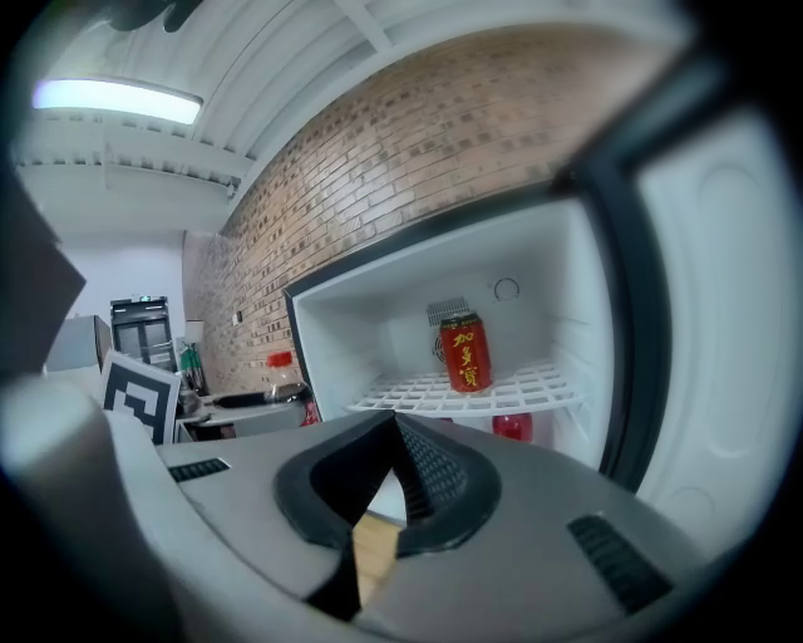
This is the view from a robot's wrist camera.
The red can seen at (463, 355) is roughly 6 centimeters across.
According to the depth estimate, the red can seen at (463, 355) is 25 centimeters from the camera.
